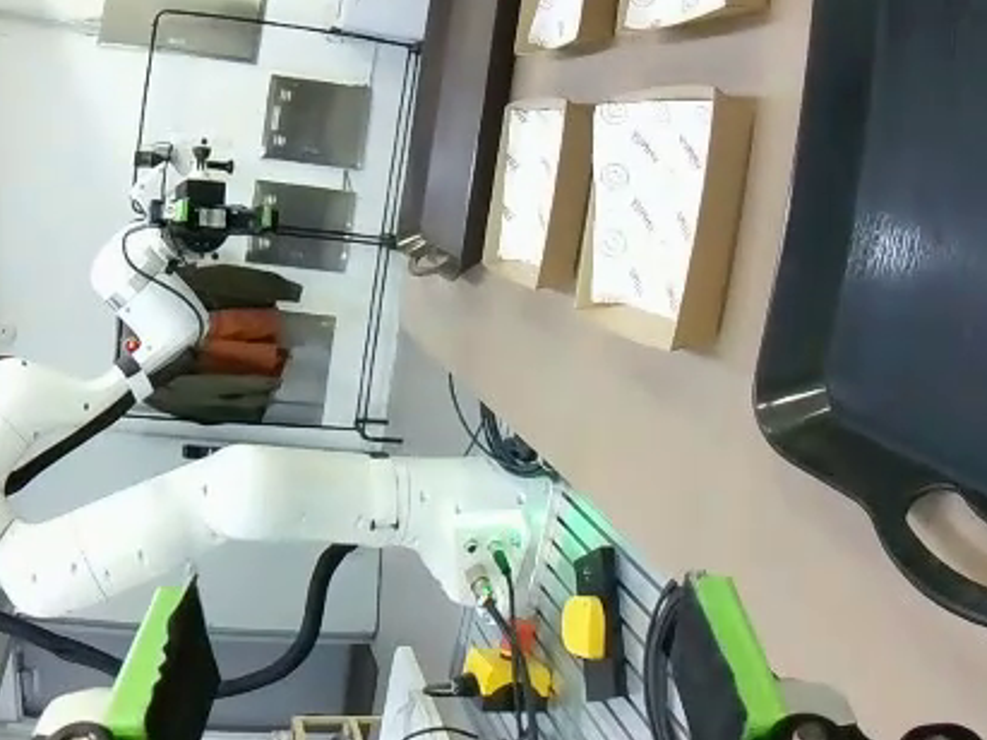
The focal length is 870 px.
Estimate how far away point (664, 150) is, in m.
0.489
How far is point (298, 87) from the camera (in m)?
4.291
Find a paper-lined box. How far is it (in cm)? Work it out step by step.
Pixel: (546, 133)
Endpoints: (528, 284), (554, 98)
Apparent size = sqrt((554 - 528)**2 + (284 - 98)**2) = 188 px
True size ~ 14.7 cm
Depth = focal length * true size / apparent size = 870 * 14.7 / 188 = 68.0 cm
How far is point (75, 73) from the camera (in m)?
4.035
